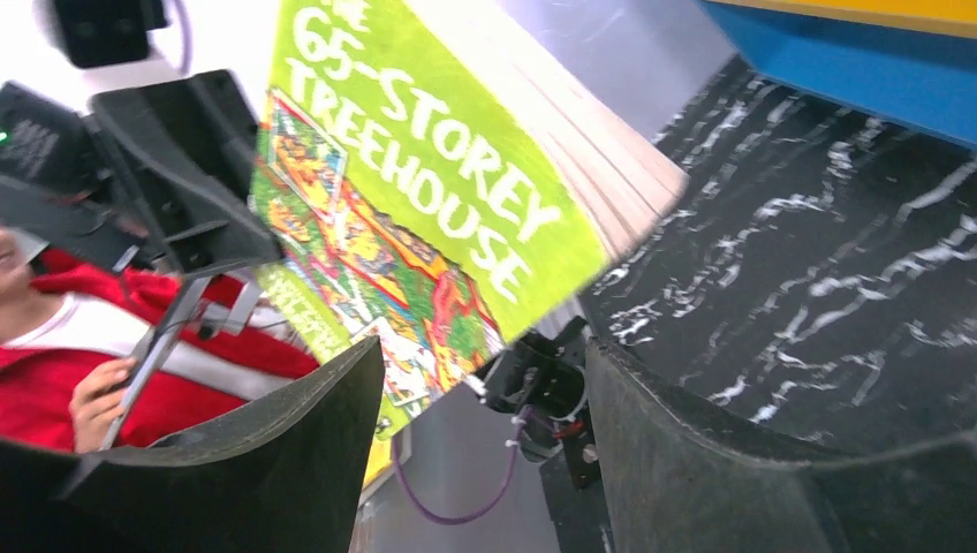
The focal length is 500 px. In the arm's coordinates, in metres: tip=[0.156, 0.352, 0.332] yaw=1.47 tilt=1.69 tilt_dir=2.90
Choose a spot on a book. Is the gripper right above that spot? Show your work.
Book: pixel (459, 187)
Going straight down, the gripper lands: below the image
Offset right in the image: about 0.030 m
Offset up in the image: about 0.023 m
Image right, in the arm's axes = (cos(yaw), sin(yaw)) = (cos(1.47), sin(1.47)) = (0.101, 0.995)
Image up, in the arm's axes = (-sin(yaw), cos(yaw)) = (-0.995, 0.101)
Move = offset right * image right + offset up * image up = 0.030 * (0.101, 0.995) + 0.023 * (-0.995, 0.101) = (-0.020, 0.032) m
New position = tip + move = (0.156, 0.352) + (-0.020, 0.032) = (0.136, 0.384) m
Length of the move = sqrt((-0.020)^2 + 0.032^2) = 0.038 m
Lined up (within 0.02 m)? 0.038 >= 0.02, so no
